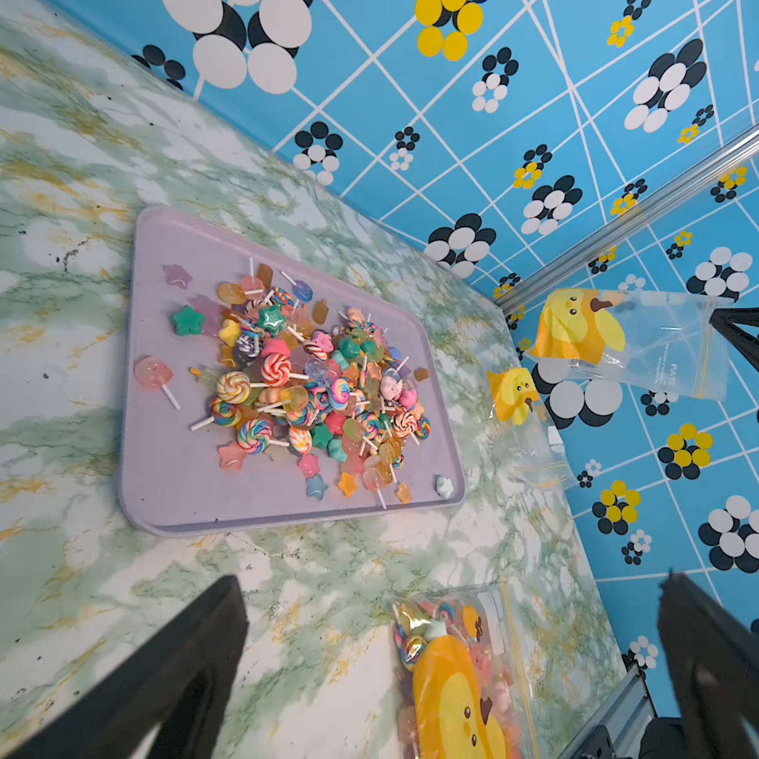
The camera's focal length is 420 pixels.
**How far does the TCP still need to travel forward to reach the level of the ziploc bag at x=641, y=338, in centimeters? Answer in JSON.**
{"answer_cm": 36.3}

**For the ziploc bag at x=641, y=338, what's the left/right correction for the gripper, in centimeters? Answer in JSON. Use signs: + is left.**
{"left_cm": -21.6}

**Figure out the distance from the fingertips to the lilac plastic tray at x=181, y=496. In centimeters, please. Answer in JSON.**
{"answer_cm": 27.9}

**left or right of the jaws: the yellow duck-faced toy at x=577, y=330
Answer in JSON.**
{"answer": "right"}

